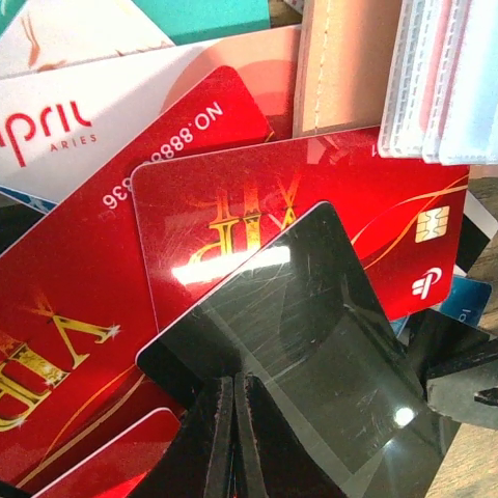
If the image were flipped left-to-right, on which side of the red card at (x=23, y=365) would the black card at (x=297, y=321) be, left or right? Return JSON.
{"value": "left"}
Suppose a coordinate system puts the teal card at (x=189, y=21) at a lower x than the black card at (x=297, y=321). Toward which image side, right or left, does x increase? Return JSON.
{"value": "right"}
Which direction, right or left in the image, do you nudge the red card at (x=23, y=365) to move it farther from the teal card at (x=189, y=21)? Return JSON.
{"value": "left"}
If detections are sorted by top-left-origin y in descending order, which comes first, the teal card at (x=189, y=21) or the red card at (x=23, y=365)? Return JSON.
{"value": "the red card"}
